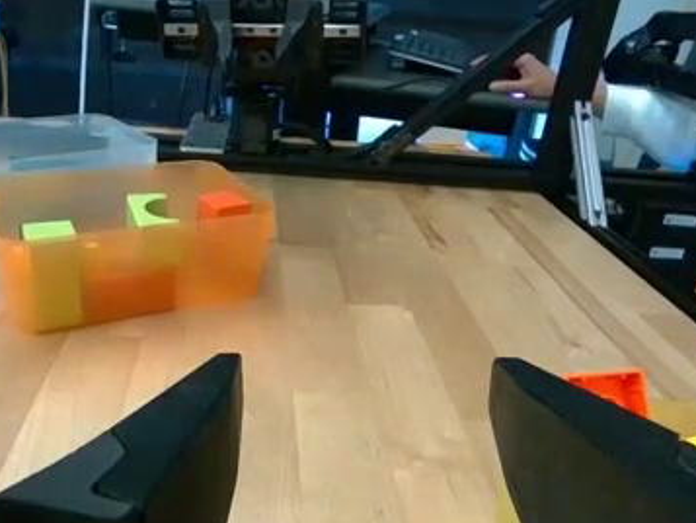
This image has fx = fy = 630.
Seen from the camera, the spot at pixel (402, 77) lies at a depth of 107 centimeters.
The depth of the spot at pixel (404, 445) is 34 centimeters.
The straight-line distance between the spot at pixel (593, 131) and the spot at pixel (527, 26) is 14 centimeters.
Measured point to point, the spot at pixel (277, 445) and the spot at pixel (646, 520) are 27 centimeters apart.
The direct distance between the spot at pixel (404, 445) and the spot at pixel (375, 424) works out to 2 centimeters.
